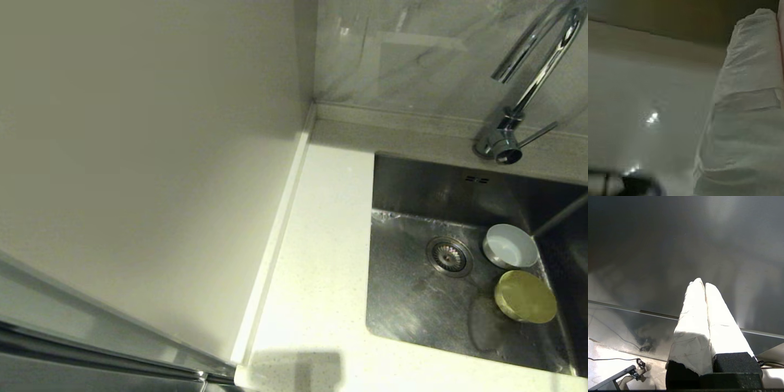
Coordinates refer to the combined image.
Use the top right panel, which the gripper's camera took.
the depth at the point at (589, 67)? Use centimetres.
~19.8 centimetres

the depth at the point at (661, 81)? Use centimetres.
~20.2 centimetres

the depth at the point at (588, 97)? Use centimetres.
~20.6 centimetres

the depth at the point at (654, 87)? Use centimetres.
~20.4 centimetres

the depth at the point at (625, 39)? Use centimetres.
~19.1 centimetres

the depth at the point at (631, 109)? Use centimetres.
~21.2 centimetres

